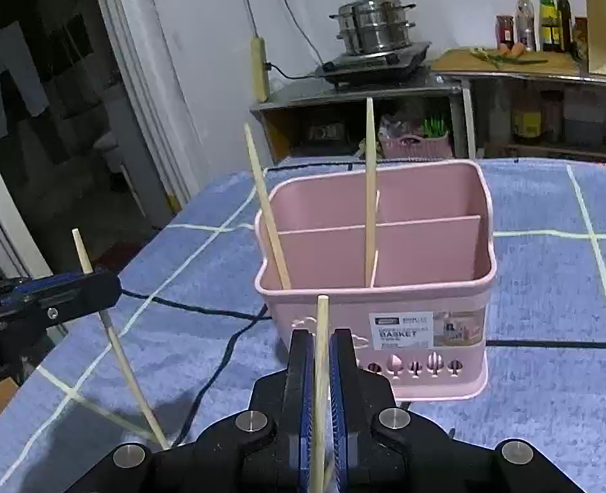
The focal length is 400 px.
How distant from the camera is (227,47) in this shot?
1.217 m

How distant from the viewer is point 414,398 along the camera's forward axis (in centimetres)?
26.4

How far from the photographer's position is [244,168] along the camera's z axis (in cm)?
139.0

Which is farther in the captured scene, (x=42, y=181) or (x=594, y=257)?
(x=42, y=181)

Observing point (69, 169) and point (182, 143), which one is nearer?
point (182, 143)

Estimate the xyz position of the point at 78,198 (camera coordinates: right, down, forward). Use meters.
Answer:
(-1.989, -0.416, 3.076)

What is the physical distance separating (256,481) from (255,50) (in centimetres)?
142.0

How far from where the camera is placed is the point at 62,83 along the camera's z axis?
8.319ft

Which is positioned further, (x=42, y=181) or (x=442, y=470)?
(x=42, y=181)

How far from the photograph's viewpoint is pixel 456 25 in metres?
1.257

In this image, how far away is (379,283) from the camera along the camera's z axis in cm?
26.8

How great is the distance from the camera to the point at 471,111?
40.85 inches

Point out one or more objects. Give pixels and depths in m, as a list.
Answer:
- basket label [426, 329]: 0.226 m

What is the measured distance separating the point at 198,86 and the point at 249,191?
2.363ft

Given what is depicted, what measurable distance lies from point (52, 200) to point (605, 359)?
3535 millimetres

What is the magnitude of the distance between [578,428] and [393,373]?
140mm

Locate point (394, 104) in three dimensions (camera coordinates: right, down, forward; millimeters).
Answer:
(302, -469, 1229)

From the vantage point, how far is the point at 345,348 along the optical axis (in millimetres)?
107
